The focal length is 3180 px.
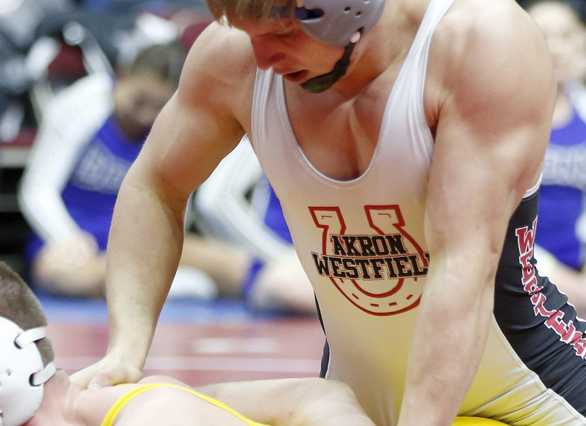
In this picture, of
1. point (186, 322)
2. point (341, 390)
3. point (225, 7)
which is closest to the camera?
point (225, 7)

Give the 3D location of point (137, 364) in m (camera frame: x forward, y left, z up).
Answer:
(5.69, 0.28, -0.27)

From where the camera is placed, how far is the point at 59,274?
16753 millimetres

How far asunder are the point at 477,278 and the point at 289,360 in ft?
21.3

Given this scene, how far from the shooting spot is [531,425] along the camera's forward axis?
5826 mm

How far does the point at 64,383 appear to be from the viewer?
499 cm

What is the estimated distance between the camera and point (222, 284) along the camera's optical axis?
17523mm

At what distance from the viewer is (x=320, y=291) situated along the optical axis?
5.94m

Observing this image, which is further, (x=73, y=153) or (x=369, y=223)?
(x=73, y=153)

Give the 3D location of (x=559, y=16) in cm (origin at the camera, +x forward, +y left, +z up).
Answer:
(1509, -126, 93)

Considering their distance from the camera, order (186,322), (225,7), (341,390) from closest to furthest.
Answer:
(225,7) → (341,390) → (186,322)

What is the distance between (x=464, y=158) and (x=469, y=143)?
3cm

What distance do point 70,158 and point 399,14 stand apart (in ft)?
38.4

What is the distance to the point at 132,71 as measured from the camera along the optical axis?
15180 mm

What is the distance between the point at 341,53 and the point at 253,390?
89 centimetres

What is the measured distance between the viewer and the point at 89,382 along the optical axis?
5325mm

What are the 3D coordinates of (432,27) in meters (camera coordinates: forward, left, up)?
(5.19, -0.23, 0.30)

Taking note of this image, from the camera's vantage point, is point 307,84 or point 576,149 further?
point 576,149

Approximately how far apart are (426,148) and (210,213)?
475 inches

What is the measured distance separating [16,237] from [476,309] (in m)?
14.1

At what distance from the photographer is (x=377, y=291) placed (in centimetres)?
566

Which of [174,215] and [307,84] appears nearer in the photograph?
[307,84]

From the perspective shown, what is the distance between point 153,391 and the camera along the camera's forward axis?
4844 mm
